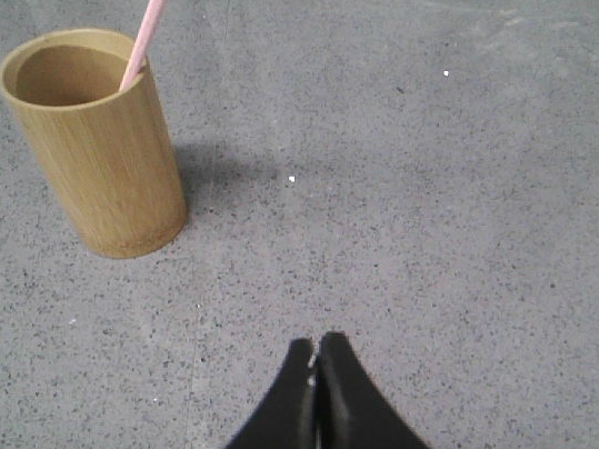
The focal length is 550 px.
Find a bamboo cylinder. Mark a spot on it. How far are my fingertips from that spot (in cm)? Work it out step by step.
Where the fingertips would meet: pixel (329, 378), depth ≈ 11.7 cm
Bamboo cylinder: pixel (98, 138), depth ≈ 29.8 cm
Ahead = object depth - fingertip depth = 29.8 - 11.7 = 18.1 cm
Right of the fingertips ≈ -12.0 cm
Down from the fingertips ≈ -8.1 cm
Total distance = sqrt(ahead^2 + right^2 + down^2) = sqrt(18.1^2 + (-12.0)^2 + (-8.1)^2) = 23.2 cm
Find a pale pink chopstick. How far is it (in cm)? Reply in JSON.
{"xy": [152, 10], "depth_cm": 27.5}
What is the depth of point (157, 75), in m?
0.520
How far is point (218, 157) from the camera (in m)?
0.449
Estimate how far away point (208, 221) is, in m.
0.403
